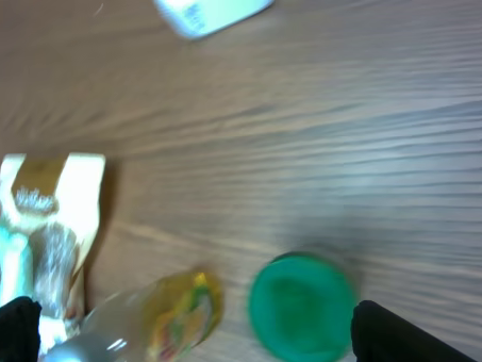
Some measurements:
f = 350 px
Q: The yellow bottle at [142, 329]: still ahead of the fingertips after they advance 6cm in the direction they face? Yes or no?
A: Yes.
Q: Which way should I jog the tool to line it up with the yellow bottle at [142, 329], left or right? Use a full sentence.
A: Relative to my fingers, the yellow bottle at [142, 329] is on my left.
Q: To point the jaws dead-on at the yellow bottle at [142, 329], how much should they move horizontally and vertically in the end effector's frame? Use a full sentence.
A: The alignment correction needed for the yellow bottle at [142, 329] in the end effector's frame is 3.8cm to the left and 8.9cm down.
